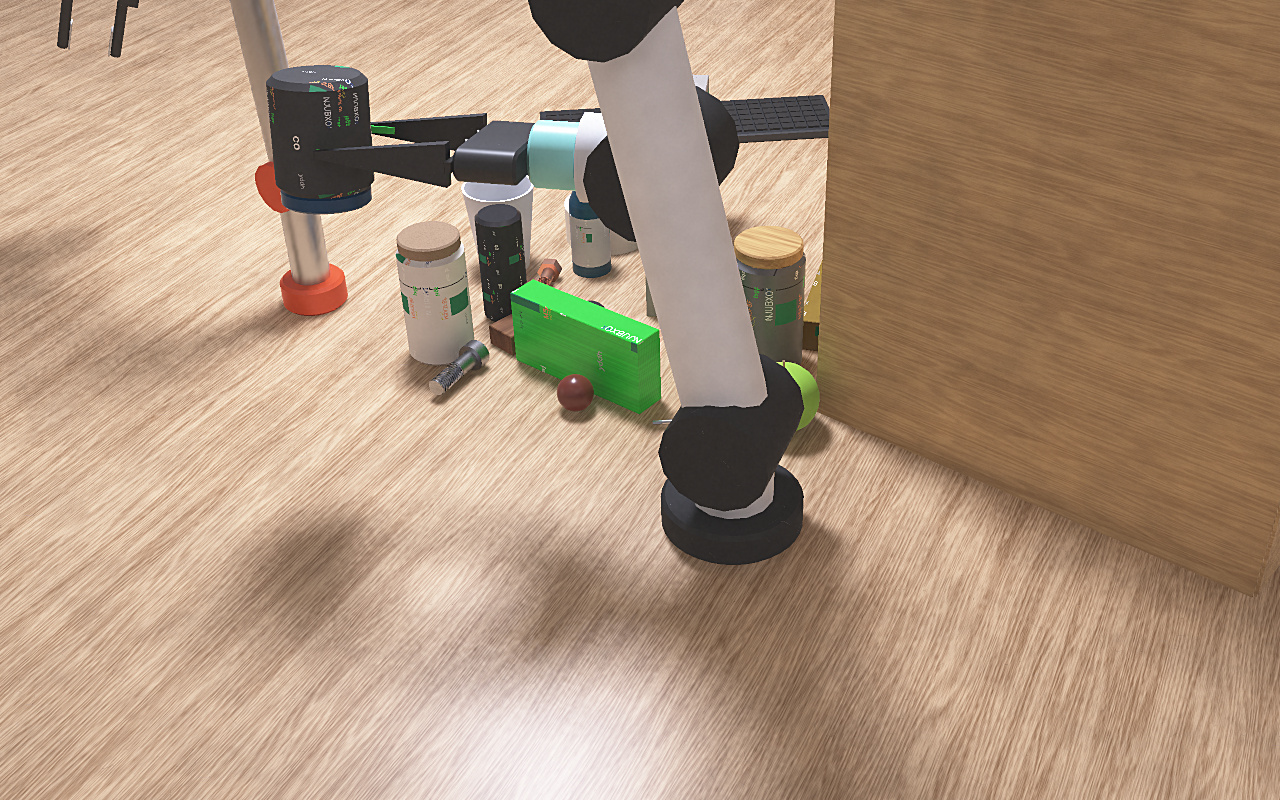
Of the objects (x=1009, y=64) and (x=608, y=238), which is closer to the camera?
(x=1009, y=64)

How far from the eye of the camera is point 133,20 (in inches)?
102.06

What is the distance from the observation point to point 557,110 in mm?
2162

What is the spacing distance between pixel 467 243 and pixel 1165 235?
3.120ft

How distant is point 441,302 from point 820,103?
32.89 inches

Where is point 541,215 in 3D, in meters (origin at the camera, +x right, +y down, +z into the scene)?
(-0.132, -0.246, 1.909)

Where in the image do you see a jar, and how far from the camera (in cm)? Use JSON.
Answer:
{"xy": [434, 291], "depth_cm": 155.0}

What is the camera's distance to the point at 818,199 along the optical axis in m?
1.923

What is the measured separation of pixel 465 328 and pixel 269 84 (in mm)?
414

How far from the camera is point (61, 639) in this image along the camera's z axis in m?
1.263

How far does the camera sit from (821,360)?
4.845ft

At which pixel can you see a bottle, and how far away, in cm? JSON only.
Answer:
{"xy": [588, 240], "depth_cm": 173.6}

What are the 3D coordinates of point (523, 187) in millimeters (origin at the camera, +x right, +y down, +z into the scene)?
(-144, -263, 1768)

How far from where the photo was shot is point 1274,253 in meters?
1.105

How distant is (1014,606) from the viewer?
1.262m

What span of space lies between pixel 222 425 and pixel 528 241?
0.450 metres

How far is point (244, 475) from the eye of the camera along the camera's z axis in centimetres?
145.3

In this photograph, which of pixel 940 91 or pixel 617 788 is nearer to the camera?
pixel 617 788

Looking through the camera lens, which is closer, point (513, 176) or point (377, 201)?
point (513, 176)
